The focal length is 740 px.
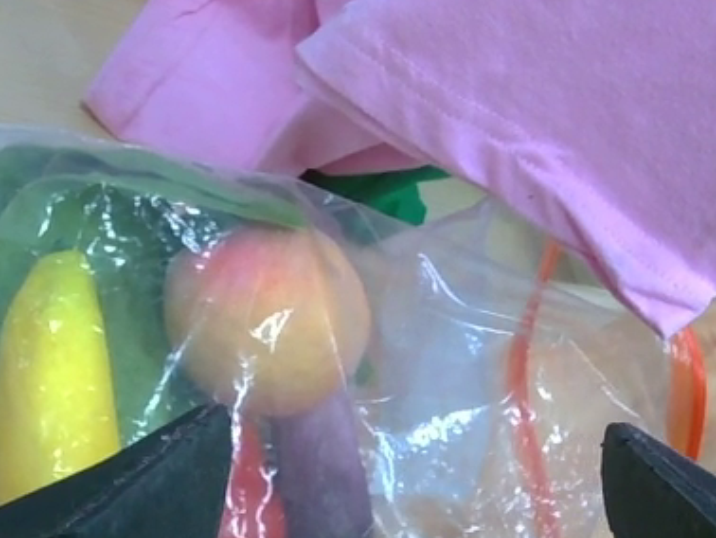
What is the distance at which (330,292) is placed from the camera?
25.3cm

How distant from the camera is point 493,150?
217 mm

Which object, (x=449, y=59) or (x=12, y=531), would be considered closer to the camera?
(x=12, y=531)

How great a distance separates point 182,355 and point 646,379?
0.489ft

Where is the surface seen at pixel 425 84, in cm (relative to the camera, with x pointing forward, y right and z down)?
(21.7, 2.0, -5.2)

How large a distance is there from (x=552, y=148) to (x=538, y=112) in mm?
11

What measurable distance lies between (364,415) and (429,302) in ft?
0.150

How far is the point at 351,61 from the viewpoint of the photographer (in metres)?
0.226

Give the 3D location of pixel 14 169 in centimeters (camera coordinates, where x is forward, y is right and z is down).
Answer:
(22.9, -10.1, -2.9)

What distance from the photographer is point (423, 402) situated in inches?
10.50

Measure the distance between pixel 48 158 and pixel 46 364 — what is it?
7.2cm

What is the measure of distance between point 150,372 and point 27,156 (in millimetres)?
76

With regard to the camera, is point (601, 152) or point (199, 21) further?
point (199, 21)

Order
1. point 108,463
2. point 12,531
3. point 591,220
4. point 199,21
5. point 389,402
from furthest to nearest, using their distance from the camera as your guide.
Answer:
point 199,21 > point 389,402 > point 591,220 > point 108,463 > point 12,531

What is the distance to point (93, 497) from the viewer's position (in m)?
0.097

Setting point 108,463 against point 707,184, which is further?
point 707,184

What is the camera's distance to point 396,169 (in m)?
0.339

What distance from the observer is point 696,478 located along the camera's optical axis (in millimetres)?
103

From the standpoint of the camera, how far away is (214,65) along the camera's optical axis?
1.452 feet

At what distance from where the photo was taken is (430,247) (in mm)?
259

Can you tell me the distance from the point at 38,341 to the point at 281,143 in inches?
6.41

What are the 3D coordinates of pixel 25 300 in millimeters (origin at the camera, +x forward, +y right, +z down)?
(208, -90, 9)

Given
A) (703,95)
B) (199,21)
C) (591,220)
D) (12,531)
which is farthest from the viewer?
(199,21)
